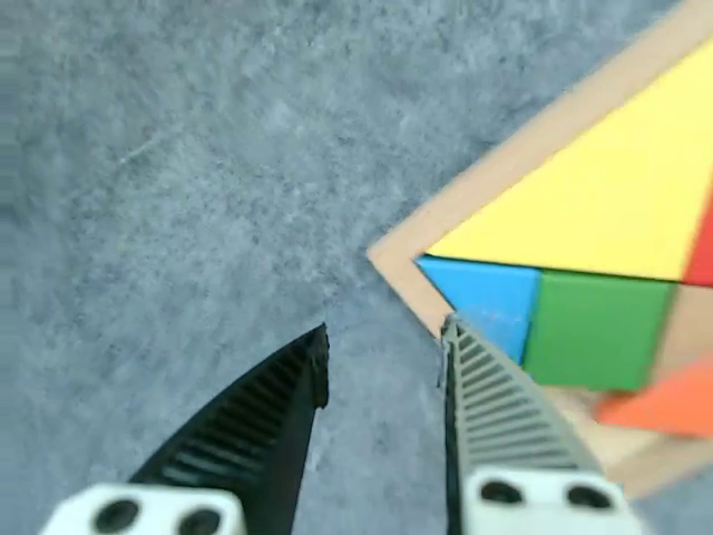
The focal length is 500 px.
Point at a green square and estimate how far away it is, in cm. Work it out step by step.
Position in the image: (593, 340)
Edge pixels: (532, 324), (658, 339)
Size in the image = √((658 - 532)² + (339 - 324)²) = 127 px
Real size ≈ 3.5 cm
Depth = focal length · real size / size in the image = 500 · 3.5 / 127 = 13.8 cm
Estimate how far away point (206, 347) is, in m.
0.168
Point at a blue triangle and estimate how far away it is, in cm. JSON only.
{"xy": [494, 295], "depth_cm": 14.3}
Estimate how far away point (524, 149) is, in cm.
13.0
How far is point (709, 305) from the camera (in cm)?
13.8
